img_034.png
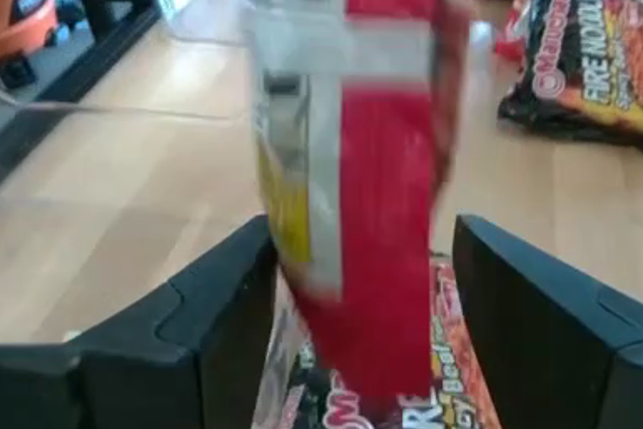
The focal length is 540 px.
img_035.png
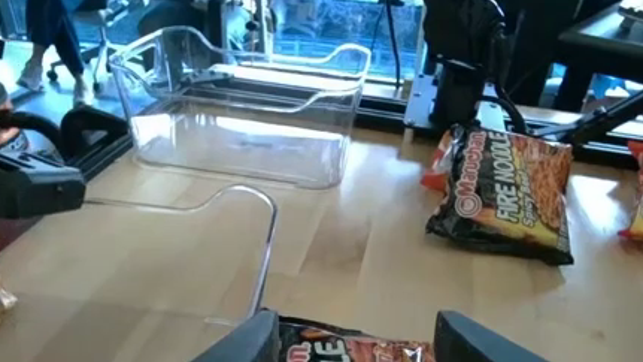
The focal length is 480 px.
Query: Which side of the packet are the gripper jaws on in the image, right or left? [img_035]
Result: left
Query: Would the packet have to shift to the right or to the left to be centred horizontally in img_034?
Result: left
